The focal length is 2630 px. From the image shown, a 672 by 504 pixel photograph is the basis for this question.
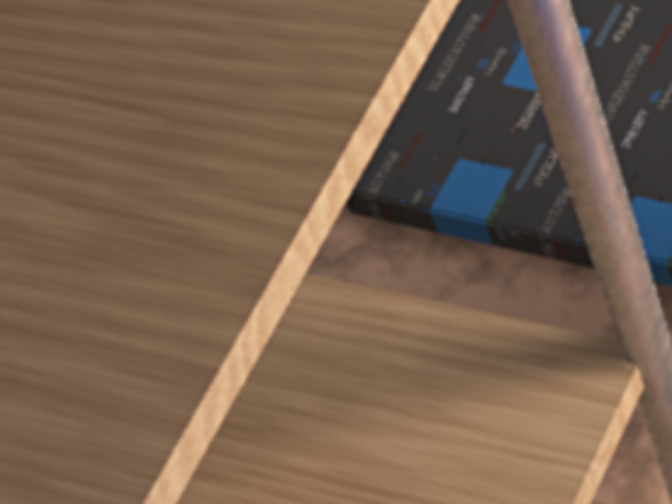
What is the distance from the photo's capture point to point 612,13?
0.886m

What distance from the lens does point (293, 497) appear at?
23.99 inches

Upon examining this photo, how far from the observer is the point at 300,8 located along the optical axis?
1.608 ft

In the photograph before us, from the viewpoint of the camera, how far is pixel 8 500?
43.5 centimetres

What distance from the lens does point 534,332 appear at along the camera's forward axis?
0.620 m
